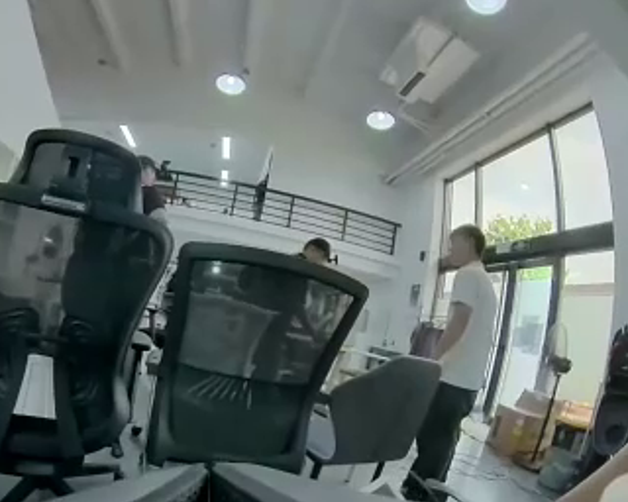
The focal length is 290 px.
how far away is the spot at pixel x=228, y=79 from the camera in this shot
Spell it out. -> four hundred sixty-six centimetres
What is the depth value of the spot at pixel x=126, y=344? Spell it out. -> sixty-two centimetres
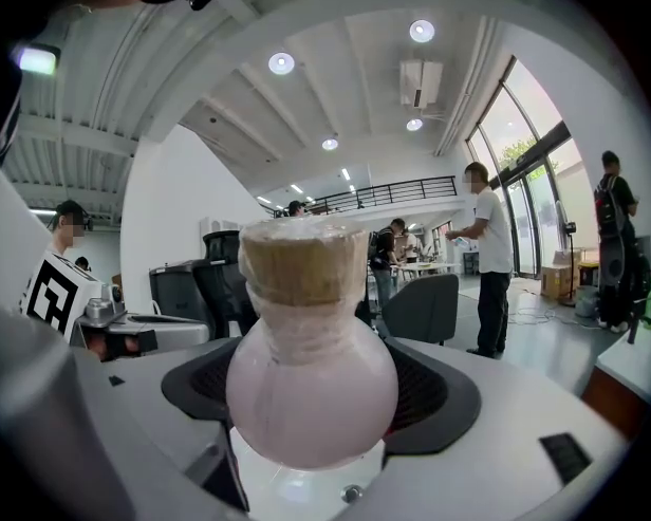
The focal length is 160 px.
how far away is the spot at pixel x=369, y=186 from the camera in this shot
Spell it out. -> five hundred forty-six centimetres
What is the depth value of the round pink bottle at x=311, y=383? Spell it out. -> five centimetres
